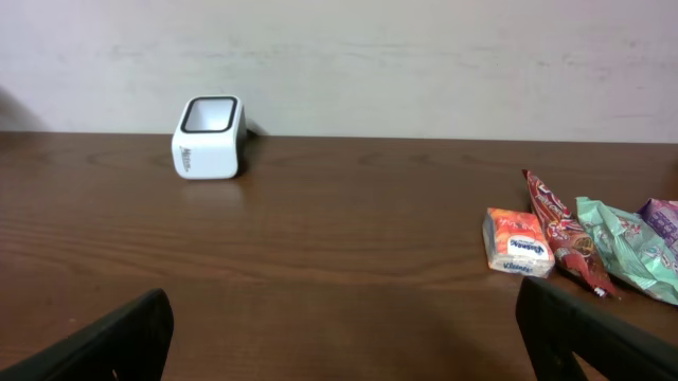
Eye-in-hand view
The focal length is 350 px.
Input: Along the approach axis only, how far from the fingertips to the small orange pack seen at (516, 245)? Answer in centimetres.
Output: 20.3cm
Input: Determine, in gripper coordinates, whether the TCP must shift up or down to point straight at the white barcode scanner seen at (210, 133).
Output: Down
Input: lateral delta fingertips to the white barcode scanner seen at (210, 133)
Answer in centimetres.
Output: Left by 17.4cm
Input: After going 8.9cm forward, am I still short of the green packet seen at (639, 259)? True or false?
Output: True
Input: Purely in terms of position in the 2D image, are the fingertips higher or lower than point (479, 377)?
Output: Higher
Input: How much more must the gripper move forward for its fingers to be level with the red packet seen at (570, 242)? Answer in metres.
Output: 0.215m
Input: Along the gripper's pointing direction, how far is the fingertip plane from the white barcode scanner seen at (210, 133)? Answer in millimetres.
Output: 384mm
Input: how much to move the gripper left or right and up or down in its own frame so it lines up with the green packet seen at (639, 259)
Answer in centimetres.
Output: Right by 25.6cm / down by 10.3cm
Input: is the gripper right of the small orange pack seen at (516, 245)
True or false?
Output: False
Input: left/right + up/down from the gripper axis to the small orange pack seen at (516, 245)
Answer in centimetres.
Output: Right by 17.0cm / down by 11.2cm
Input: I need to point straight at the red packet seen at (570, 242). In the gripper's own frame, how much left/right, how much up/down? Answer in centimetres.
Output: Right by 23.1cm / down by 11.8cm
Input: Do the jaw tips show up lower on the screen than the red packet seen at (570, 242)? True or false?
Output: True
